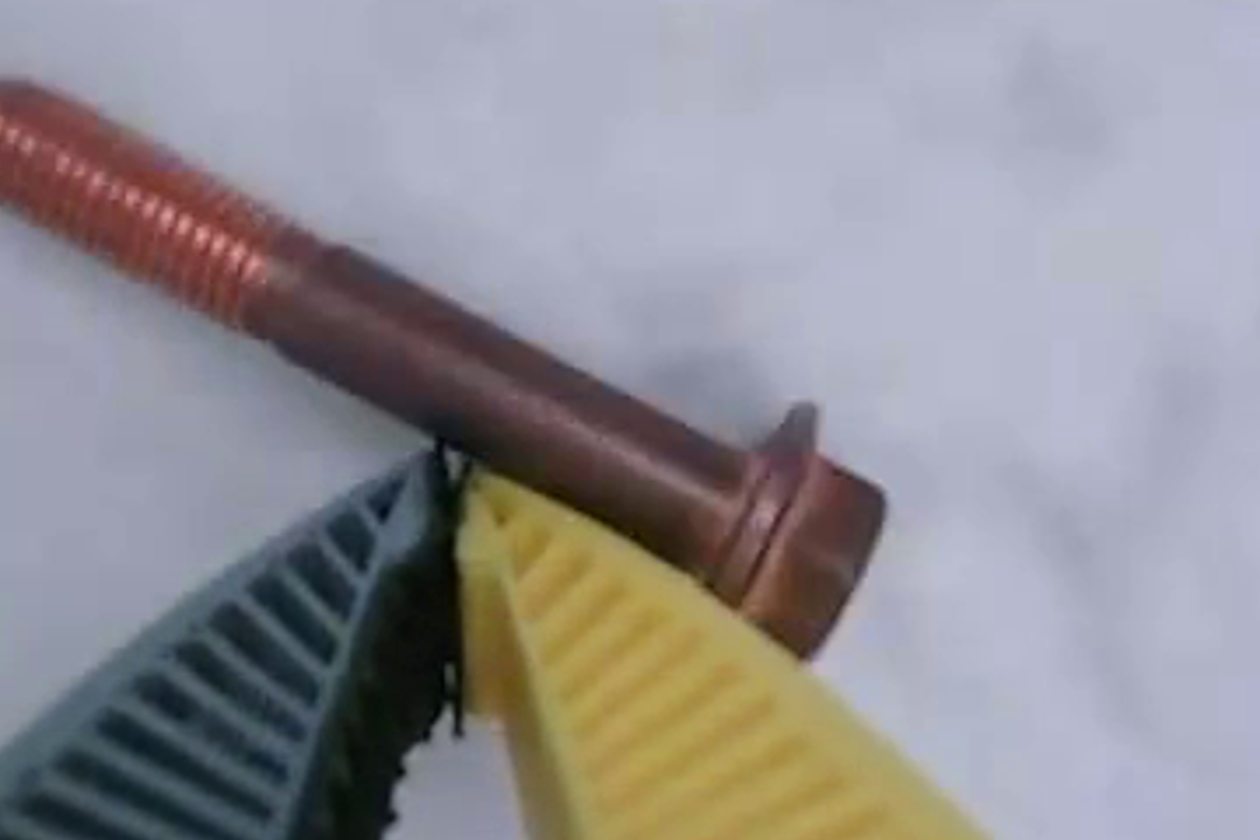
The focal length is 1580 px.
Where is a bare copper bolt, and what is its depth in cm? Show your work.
Pixel: (425, 372)
Opposite edges: (2, 79), (865, 565)
Apparent size = sqrt((865 - 2)**2 + (565 - 79)**2) = 990 px
Physical size ~ 8.5 cm
Depth = focal length * physical size / apparent size = 1580 * 8.5 / 990 = 13.6 cm
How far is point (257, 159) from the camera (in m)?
0.145
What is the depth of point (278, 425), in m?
0.149
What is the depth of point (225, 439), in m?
0.150
